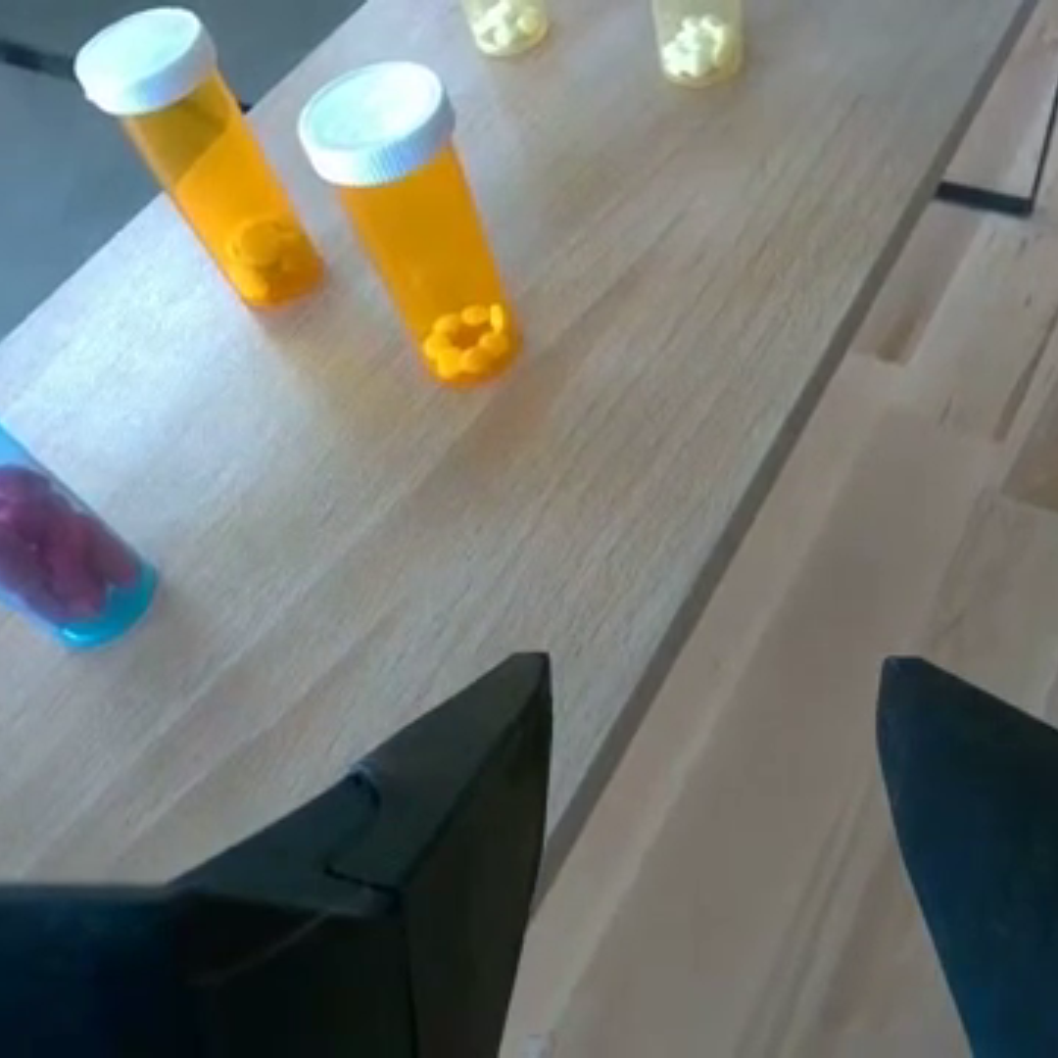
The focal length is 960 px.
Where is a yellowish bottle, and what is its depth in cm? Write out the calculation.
Position in the image: (154, 86)
Edge pixels: (160, 183), (254, 135)
Span in pixels = √((254 - 160)² + (183 - 135)²) = 106 px
Physical span ≈ 2.2 cm
Depth = focal length × physical span / span in pixels = 960 × 2.2 / 106 = 19.9 cm
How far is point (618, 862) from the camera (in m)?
0.294
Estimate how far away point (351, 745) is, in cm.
16.9
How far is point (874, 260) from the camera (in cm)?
21.2
